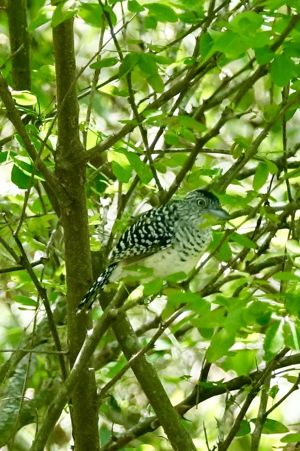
Input: Give me the range from the camera to the green leaf at (x=272, y=426).
Options: 12.1 inches | 23.2 inches
Output: 23.2 inches
Input: Give me the range from the camera to the bird at (x=162, y=241).
Options: 13.5 inches | 27.1 inches
Output: 27.1 inches
Input: Give me the range from the camera to the point at (x=64, y=205).
Options: 37.1 inches | 22.6 inches | 13.7 inches
Output: 22.6 inches
Input: Give me the range from the camera to the point at (x=155, y=262).
Options: 26.9 inches | 12.8 inches | 18.6 inches | 38.9 inches
Output: 26.9 inches
Input: Give me the range from the camera to the point at (x=236, y=35).
Options: 37.5 inches | 17.1 inches
Output: 17.1 inches
